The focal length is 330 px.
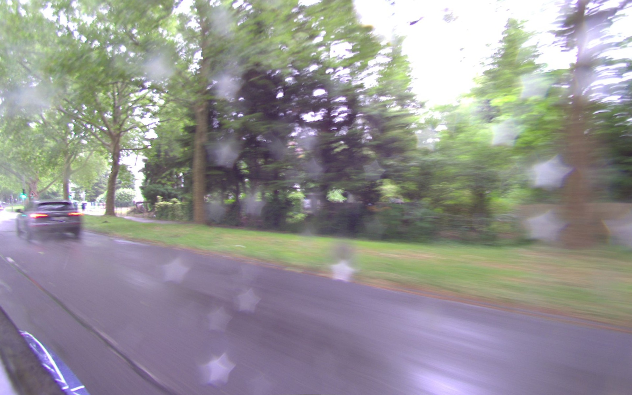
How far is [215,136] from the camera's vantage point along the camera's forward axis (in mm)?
18524

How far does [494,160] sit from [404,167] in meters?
4.42

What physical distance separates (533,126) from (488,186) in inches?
142

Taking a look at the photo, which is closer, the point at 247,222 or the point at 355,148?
the point at 355,148

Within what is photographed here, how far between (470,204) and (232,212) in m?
15.9

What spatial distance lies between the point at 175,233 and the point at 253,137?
823 centimetres

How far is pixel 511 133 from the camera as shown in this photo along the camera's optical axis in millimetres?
15067

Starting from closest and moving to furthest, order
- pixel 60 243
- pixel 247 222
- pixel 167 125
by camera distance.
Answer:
1. pixel 60 243
2. pixel 247 222
3. pixel 167 125

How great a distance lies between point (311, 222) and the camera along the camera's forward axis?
60.6 feet

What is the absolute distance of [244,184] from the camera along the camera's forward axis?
88.0ft

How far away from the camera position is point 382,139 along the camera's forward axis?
17060 millimetres

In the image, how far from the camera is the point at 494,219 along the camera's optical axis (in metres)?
12.6

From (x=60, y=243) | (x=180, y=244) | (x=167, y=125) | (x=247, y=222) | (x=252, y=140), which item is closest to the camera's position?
(x=180, y=244)

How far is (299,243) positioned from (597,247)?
654 cm

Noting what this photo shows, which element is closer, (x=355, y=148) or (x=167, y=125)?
(x=355, y=148)

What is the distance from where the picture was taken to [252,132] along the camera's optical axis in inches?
663

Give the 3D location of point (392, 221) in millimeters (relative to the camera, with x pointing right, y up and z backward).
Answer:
(3520, -1060, -14220)

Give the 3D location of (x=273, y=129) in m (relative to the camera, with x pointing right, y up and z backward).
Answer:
(-2.11, 3.69, -18.56)

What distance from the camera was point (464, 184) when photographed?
56.8 feet

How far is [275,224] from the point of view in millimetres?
20754

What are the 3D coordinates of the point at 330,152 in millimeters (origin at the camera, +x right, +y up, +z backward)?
(1136, 2484, -18941)

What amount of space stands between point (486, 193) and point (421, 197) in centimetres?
290

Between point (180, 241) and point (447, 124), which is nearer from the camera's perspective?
point (180, 241)
